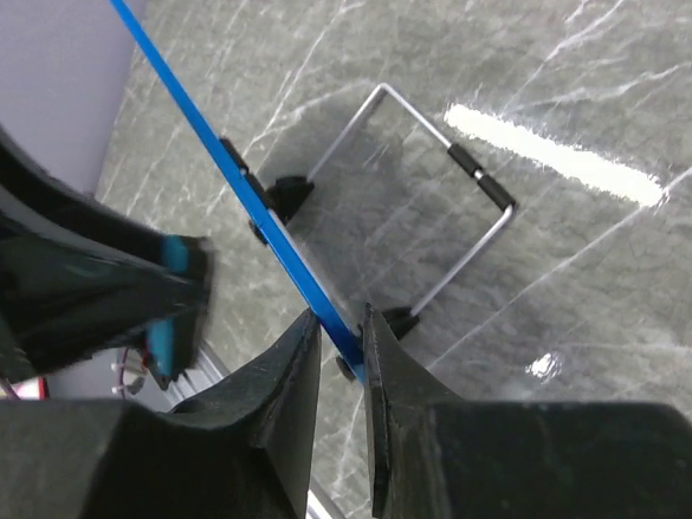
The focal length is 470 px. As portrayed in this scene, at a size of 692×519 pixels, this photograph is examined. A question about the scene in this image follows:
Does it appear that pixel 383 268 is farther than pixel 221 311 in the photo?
No

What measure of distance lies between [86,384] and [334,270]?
0.527 m

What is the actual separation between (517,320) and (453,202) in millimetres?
91

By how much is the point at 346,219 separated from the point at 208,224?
204mm

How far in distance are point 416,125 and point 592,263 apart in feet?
0.517

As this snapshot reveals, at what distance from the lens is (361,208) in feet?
1.228

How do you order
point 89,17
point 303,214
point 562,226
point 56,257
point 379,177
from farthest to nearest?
point 89,17 > point 303,214 > point 379,177 > point 562,226 > point 56,257

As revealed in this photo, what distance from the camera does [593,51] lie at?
0.264 metres

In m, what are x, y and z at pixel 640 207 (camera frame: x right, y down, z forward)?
(0.159, -0.028, 0.244)

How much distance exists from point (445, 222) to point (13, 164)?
24.5 centimetres

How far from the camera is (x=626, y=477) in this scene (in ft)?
0.095

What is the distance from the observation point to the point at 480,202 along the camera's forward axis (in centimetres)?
30.6

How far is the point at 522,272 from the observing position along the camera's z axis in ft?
0.935

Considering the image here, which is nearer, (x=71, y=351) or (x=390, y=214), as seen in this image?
(x=71, y=351)

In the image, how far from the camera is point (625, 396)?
0.801ft

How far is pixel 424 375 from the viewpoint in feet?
0.290

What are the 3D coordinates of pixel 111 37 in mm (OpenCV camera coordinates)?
(-335, -319, 668)

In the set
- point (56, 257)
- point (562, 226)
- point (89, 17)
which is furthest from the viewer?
point (89, 17)

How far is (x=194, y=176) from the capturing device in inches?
21.41

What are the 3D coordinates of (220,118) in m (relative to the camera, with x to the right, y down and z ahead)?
(-0.138, -0.155, 0.513)

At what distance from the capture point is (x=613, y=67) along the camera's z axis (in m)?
0.257

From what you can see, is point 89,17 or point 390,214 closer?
point 390,214

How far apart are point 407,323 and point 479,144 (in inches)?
5.23
